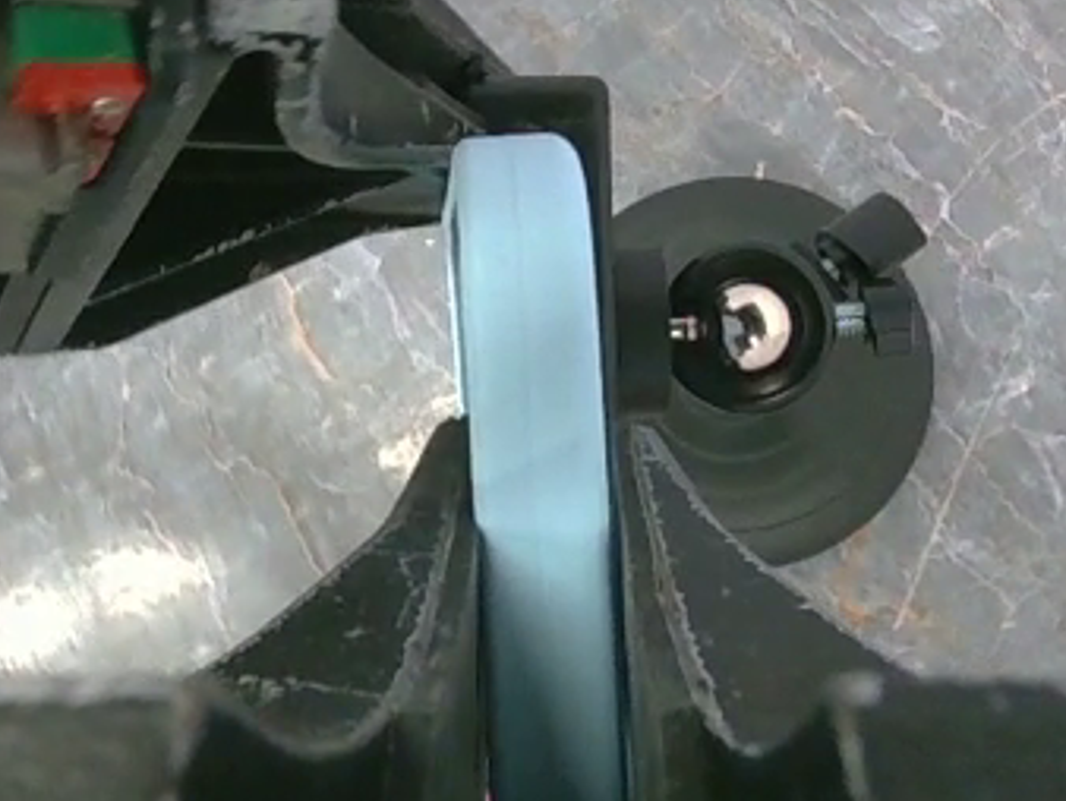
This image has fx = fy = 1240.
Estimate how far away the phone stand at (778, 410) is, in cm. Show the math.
Actual size ≈ 11.1 cm
Opposite edges: (766, 181), (787, 562)
Apparent size = √((787 − 766)² + (562 − 181)²) = 382 px
Distance from the camera = focal length × actual size ÷ apparent size = 1240 × 11.1 ÷ 382 = 36.0 cm
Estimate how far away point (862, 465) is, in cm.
34.7
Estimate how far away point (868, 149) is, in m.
0.386
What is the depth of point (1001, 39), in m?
0.393
